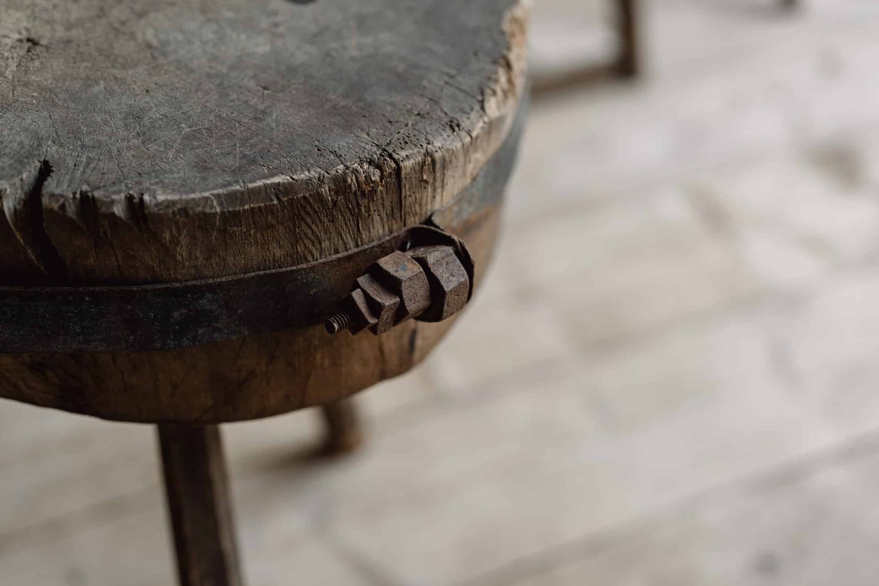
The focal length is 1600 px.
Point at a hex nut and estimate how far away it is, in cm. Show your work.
Pixel: (442, 281)
Edge pixels: (435, 245), (450, 316)
Span in pixels = sqrt((450 - 435)^2 + (316 - 245)^2) = 73 px
Physical span: about 3.8 cm
Distance from the camera = focal length * physical span / span in pixels = 1600 * 3.8 / 73 = 83.3 cm
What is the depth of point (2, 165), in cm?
80.6
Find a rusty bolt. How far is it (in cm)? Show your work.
Pixel: (404, 291)
Edge pixels: (324, 324), (465, 270)
Span in pixels = sqrt((465 - 324)^2 + (324 - 270)^2) = 151 px
Physical span: about 7.7 cm
Distance from the camera = focal length * physical span / span in pixels = 1600 * 7.7 / 151 = 81.6 cm
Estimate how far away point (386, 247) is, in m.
0.85
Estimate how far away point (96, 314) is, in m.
0.81
